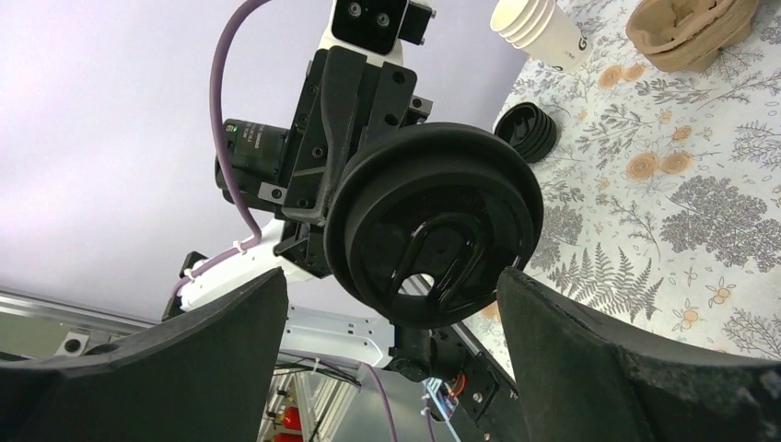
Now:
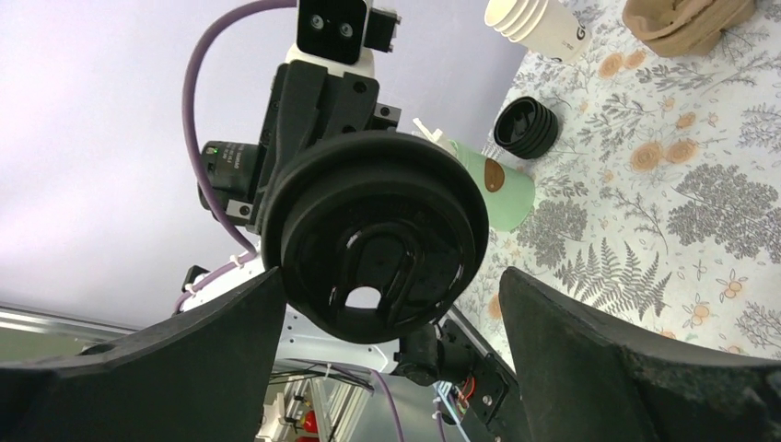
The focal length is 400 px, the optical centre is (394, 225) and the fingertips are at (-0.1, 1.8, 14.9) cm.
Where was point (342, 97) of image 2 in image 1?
[382, 86]
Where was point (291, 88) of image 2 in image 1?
[333, 74]
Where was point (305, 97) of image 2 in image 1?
[346, 83]
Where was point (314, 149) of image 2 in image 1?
[385, 136]
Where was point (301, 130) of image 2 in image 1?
[346, 116]
